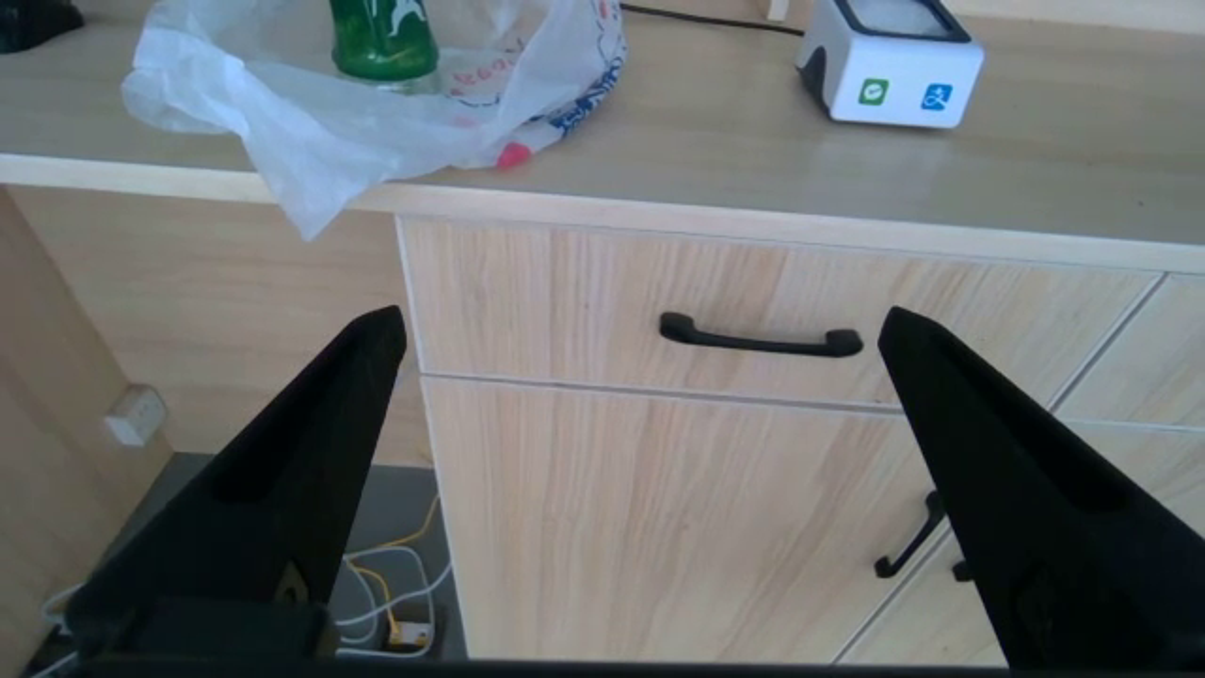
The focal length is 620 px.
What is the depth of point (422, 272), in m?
0.370
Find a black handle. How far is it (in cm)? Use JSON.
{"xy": [842, 341], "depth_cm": 38.7}
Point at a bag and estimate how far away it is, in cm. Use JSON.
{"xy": [236, 74], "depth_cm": 26.4}
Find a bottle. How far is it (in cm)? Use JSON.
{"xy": [386, 49], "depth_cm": 38.0}
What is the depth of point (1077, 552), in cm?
7.7
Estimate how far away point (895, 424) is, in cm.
45.3
